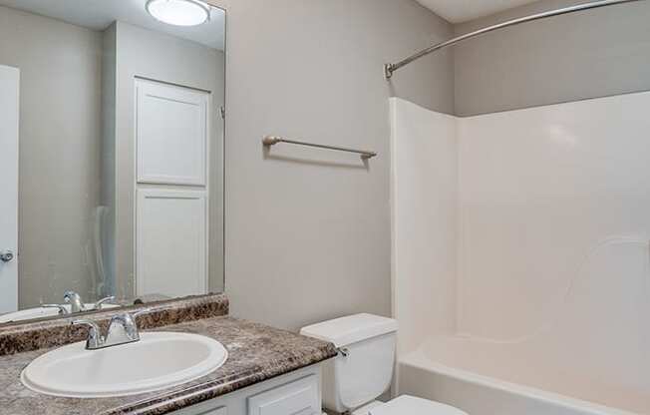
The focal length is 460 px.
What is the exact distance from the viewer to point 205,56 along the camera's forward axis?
5.38 ft

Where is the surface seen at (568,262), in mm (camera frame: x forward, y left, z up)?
(2654, -1411, -320)

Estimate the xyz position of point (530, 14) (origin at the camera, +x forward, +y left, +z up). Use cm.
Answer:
(286, -128, 120)

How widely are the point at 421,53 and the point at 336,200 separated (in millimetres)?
882

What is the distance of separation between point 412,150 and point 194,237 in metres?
1.48

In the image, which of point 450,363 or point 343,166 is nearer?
point 343,166

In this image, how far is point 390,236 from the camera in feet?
8.27

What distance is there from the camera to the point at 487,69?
3062 mm

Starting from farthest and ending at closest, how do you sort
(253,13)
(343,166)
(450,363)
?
(450,363) → (343,166) → (253,13)

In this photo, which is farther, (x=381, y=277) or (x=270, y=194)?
(x=381, y=277)

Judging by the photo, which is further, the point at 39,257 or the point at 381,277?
the point at 381,277

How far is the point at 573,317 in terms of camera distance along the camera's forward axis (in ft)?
8.58

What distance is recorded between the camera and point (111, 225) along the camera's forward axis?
141 cm

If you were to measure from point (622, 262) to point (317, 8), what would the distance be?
2067mm

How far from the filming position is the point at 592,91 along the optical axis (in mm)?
2652

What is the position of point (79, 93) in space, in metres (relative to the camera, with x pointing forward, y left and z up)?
(1.35, 0.72, 0.34)

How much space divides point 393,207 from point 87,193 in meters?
1.59

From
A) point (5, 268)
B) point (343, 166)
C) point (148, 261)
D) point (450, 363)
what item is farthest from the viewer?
point (450, 363)

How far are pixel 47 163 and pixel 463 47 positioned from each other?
274 centimetres

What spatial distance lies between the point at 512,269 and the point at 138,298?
7.39 ft

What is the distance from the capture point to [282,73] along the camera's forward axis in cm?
193

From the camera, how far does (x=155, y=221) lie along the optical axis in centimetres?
154

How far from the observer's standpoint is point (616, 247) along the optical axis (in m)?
2.49
